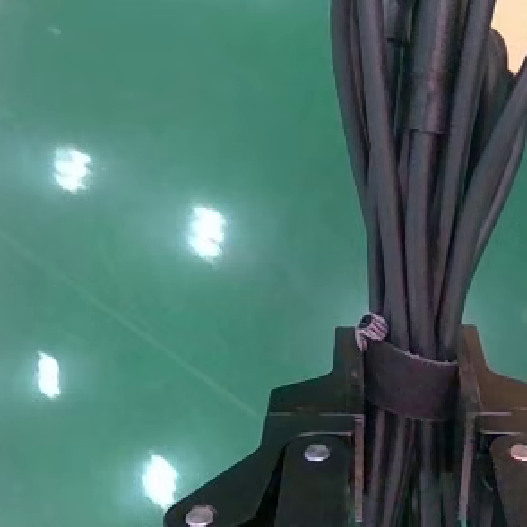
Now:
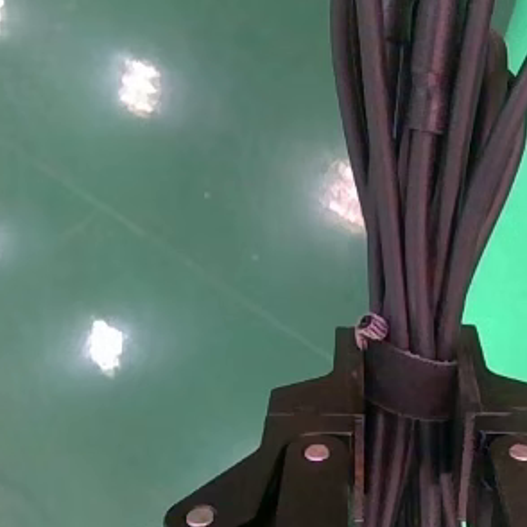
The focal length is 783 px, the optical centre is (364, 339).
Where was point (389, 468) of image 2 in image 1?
moved
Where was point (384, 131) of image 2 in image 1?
on the gripper
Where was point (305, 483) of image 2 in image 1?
on the gripper
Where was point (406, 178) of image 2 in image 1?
on the gripper
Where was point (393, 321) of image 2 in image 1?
on the gripper
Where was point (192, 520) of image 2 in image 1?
on the gripper
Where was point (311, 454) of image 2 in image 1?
on the gripper
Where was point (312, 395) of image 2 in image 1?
on the gripper
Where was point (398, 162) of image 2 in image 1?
on the gripper
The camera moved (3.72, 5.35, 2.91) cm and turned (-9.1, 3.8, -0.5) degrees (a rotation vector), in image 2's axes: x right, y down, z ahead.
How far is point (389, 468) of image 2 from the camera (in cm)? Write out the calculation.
Same point in image 1: it moved, so can't triangulate
Depth by eye ≈ 15.4 cm
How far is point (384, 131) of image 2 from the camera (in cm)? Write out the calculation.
Same point in image 1: it moves with the camera, so can't triangulate
Depth by eye ≈ 13.8 cm
